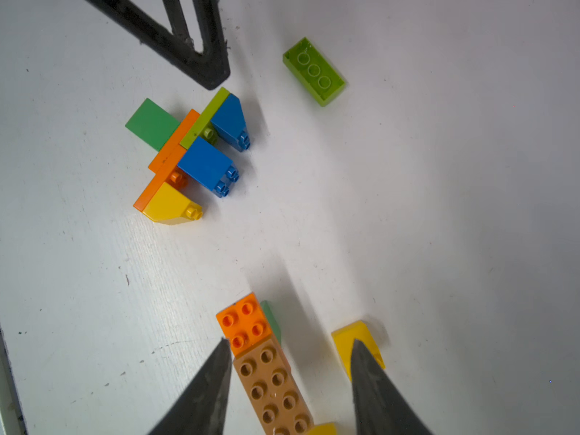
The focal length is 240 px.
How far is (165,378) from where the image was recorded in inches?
8.73

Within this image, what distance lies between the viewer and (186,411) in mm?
63

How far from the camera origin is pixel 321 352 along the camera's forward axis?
23.2 centimetres

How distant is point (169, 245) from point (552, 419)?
40.1 cm

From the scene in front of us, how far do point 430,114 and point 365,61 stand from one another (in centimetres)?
8.8

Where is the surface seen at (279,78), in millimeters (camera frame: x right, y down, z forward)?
(-11, -139, 261)

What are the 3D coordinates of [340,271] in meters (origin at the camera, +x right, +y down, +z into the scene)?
(0.049, 0.049, 0.242)

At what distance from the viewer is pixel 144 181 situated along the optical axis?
0.789 feet

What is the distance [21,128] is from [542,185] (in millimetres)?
545

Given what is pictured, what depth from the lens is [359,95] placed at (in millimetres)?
264

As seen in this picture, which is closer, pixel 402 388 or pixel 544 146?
pixel 402 388

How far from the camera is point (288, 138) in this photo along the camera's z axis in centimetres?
25.3

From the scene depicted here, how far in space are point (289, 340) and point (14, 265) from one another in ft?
0.88

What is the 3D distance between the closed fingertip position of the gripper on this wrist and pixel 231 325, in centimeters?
9.8

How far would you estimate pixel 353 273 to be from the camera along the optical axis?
0.24 m

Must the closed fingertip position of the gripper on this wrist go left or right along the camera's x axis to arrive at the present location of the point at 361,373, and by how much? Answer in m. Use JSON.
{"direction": "right", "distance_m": 0.024}

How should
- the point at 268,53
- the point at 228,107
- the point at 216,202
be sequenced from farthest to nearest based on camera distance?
the point at 268,53 → the point at 216,202 → the point at 228,107

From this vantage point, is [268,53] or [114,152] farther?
[268,53]

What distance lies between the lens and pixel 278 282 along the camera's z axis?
0.777 ft

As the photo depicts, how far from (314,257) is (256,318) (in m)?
0.08

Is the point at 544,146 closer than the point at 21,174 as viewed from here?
No

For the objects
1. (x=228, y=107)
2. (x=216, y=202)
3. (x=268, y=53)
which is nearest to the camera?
(x=228, y=107)

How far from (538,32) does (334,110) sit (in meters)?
0.26

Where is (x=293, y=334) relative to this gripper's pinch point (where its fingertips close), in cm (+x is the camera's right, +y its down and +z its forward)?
(0.4, 5.4, 13.7)

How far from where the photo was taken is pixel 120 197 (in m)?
0.24

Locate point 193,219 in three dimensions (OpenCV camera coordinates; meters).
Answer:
(-0.092, 0.002, 0.231)

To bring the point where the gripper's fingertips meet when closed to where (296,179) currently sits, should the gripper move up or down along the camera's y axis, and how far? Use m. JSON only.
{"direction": "up", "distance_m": 0.086}
